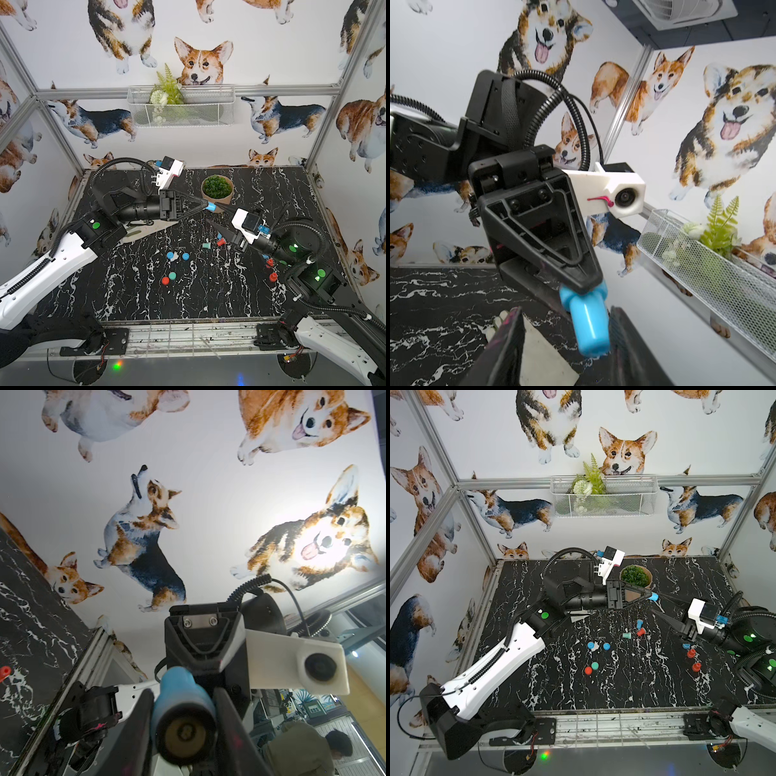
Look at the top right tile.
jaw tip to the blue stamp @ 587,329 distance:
1.3 centimeters
